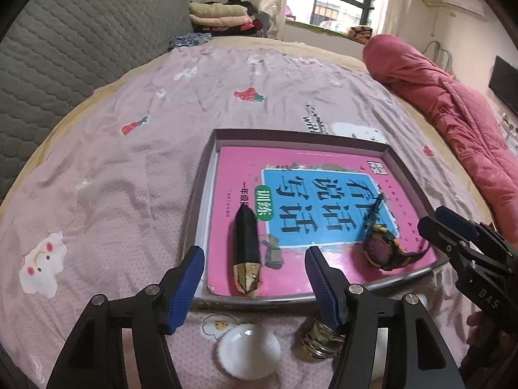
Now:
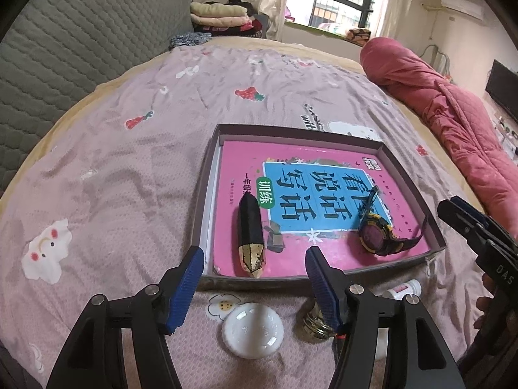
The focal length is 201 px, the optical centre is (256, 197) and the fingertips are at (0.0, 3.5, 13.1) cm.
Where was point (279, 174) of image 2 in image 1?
[279, 182]
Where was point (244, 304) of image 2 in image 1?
[240, 324]
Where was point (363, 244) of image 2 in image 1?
[367, 257]
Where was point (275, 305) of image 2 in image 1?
[273, 325]
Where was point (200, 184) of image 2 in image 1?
[194, 195]
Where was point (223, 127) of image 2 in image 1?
[219, 132]
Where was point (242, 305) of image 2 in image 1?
[238, 325]
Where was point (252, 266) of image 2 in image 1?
[247, 287]
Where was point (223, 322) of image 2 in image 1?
[218, 342]
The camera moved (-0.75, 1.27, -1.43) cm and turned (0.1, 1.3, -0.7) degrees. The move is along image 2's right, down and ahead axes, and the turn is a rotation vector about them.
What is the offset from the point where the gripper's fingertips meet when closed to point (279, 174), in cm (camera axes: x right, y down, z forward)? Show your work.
In image 1: (279, 182)
Lens distortion: small
Without the rotation = (279, 182) rotated by (-0.1, -1.3, 0.7) degrees = (275, 183)
Parallax in y = 183 − 174 = 9 px, too small to triangulate
Depth by eye ≈ 26.7 cm
Right of the camera = (x − centre x) × depth / focal length = (279 − 256) × 26.7 / 201 = 3.1 cm
Down from the camera = (y − centre y) × depth / focal length = (174 − 197) × 26.7 / 201 = -3.1 cm
From the fingertips = (right, down, depth) − fingertips = (3.1, -3.1, 26.7) − (0.0, 3.5, 13.1) = (3.1, -6.6, 13.6) cm
Between the fingers? no
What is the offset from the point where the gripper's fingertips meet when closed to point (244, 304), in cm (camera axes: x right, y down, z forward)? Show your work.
In image 1: (240, 324)
Lens distortion: too large to triangulate
Depth by eye ≈ 15.0 cm
Right of the camera ≈ -1.0 cm
Down from the camera ≈ 8.8 cm
From the fingertips = (right, down, depth) − fingertips = (-1.0, 8.8, 15.0) − (0.0, 3.5, 13.1) = (-1.0, 5.3, 1.9) cm
Between the fingers? no
